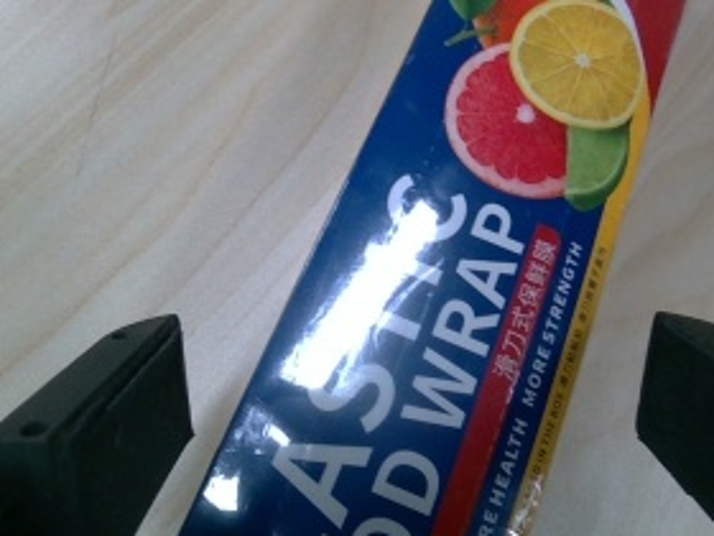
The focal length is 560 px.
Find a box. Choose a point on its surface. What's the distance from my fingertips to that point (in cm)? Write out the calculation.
Where the fingertips would meet: pixel (406, 343), depth ≈ 11.4 cm
Box: pixel (373, 486), depth ≈ 8.4 cm
Ahead = object depth - fingertip depth = 8.4 - 11.4 = -3.0 cm
Right of the fingertips ≈ -0.8 cm
Down from the fingertips ≈ 2.0 cm
Total distance = √(ahead² + right² + down²) = √((-3.0)² + (-0.8)² + 2.0²) = 3.7 cm
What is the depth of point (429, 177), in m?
0.098
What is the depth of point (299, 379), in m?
0.087
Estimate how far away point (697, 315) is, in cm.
15.8
